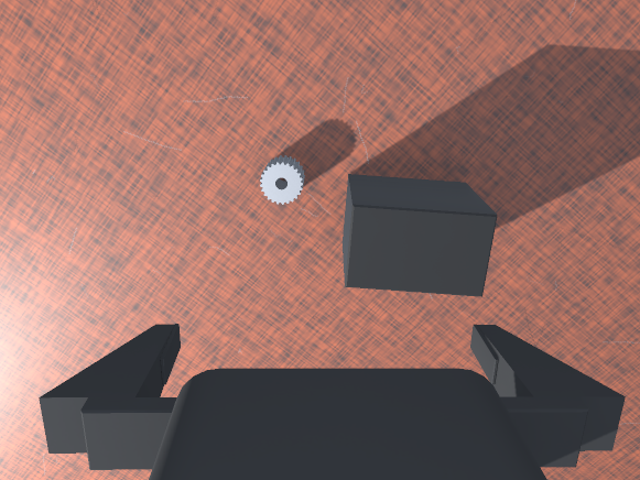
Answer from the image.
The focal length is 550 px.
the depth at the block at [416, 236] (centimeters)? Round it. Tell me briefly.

23 centimetres or so.

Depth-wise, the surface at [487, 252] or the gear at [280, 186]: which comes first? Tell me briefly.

Closer: the surface at [487, 252]

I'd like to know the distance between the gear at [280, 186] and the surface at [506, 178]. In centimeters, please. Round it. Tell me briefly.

roughly 12 centimetres

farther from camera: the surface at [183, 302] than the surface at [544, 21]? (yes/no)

Yes

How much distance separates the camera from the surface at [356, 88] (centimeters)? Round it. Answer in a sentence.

It's about 27 centimetres away.

